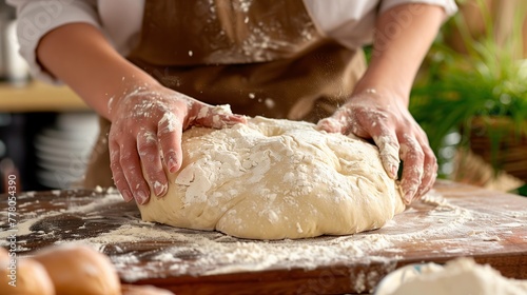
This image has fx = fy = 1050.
Prompt: In this picture, how far from the camera is the raw bread dough near (276, 182)? I need it in centimeters. No need to be exact.
Response: Roughly 117 cm.

Prompt: What's the real length of the raw bread dough near (276, 182), longest dimension? I need it in centimeters. No need to be exact.
Response: Around 29 cm long.

